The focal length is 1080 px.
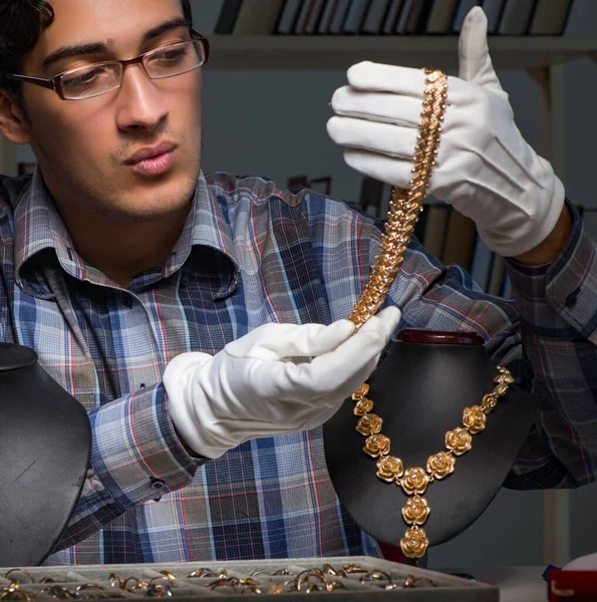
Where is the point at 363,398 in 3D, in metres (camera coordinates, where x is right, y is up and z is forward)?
(0.08, -0.12, 1.36)

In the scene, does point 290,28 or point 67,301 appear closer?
point 67,301

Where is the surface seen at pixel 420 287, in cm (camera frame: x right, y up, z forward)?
(19, 2, 166)

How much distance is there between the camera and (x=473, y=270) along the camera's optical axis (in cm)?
255

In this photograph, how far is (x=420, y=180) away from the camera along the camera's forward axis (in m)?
1.19

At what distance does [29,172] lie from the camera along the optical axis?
2.54 metres

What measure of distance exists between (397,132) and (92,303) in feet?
2.11

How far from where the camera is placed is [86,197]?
1565mm

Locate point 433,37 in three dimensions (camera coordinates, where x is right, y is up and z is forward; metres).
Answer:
(0.29, 0.57, 2.35)

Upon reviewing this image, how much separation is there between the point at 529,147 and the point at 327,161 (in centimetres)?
157

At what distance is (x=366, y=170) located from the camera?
120cm

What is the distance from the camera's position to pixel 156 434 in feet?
4.18

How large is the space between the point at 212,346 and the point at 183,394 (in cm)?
39

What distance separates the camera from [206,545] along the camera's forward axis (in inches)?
60.7

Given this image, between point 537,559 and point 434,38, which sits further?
point 537,559

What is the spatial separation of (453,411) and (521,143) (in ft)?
1.10

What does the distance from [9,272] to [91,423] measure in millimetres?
396

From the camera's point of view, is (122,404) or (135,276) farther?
(135,276)

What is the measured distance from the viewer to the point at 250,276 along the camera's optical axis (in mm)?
1717

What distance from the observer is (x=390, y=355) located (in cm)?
138

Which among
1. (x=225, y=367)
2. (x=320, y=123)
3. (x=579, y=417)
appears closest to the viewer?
(x=225, y=367)

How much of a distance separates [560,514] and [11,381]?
1.68m

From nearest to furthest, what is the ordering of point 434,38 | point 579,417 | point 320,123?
1. point 579,417
2. point 434,38
3. point 320,123
